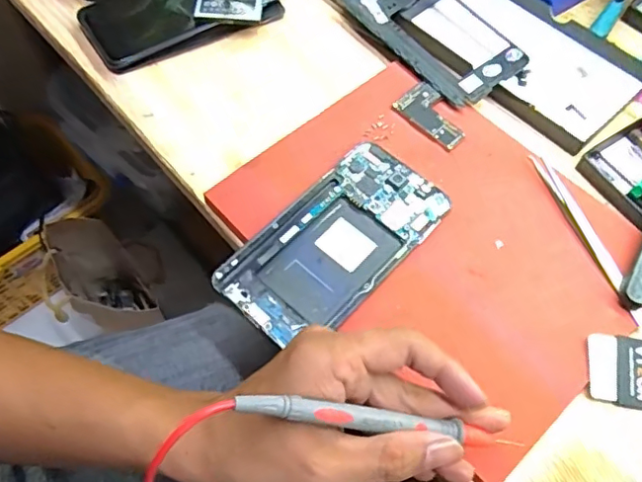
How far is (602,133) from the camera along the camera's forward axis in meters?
0.408

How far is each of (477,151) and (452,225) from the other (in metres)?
0.068

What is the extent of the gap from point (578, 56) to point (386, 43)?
6.26 inches

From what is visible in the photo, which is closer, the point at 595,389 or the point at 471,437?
the point at 471,437

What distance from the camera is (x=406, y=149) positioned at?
0.396 metres

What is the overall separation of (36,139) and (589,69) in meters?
0.950

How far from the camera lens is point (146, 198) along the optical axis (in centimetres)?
99.0

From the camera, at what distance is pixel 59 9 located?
0.469 m

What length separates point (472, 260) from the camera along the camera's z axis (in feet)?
1.160

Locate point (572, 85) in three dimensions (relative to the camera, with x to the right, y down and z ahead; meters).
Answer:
(0.196, -0.121, 0.437)

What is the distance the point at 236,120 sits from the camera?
0.407 m

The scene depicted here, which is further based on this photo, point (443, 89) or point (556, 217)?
point (443, 89)

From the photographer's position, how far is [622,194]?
38.0cm

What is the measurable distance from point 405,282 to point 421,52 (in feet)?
0.654

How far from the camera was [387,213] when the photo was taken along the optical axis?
363 millimetres

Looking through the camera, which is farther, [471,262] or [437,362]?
[471,262]

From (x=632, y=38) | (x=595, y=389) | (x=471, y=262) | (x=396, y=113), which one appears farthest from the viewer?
(x=632, y=38)

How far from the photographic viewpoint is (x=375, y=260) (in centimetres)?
35.1

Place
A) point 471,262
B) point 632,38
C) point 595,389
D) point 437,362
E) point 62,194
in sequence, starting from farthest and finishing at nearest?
1. point 62,194
2. point 632,38
3. point 471,262
4. point 595,389
5. point 437,362

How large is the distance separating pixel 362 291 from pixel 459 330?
0.201 ft

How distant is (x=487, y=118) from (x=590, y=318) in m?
0.162

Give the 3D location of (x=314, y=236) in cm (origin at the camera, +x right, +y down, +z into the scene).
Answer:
(-0.4, -0.3, 35.5)

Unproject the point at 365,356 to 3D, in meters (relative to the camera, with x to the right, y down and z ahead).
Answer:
(0.020, 0.051, 0.249)
